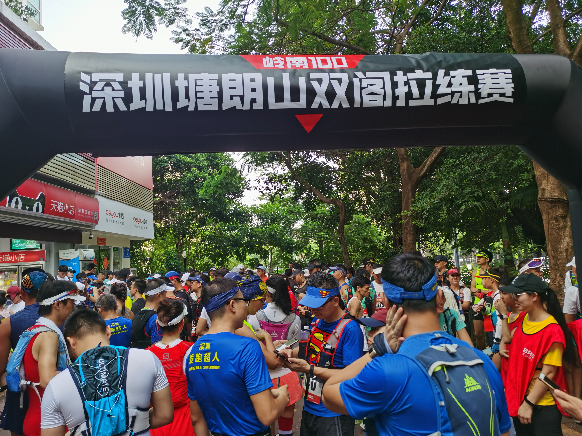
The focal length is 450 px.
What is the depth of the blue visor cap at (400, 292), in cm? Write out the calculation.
Edge pixels: (383, 292), (436, 286)
Real size across the view ≈ 17.2 cm
Size in the image = √((436 − 383)² + (292 − 286)²) = 53 px
Distance = focal length × real size ÷ size in the image = 450 × 17.2 ÷ 53 = 146.0 cm
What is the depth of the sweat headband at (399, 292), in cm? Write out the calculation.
Edge pixels: (383, 292), (436, 286)
Real size across the view ≈ 17.2 cm
Size in the image = √((436 − 383)² + (292 − 286)²) = 53 px
Distance = focal length × real size ÷ size in the image = 450 × 17.2 ÷ 53 = 146.0 cm
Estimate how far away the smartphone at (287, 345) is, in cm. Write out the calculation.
Edge pixels: (276, 349), (296, 339)
Real size across the view ≈ 14.1 cm
Size in the image = √((296 − 276)² + (349 − 339)²) = 22 px
Distance = focal length × real size ÷ size in the image = 450 × 14.1 ÷ 22 = 288.4 cm
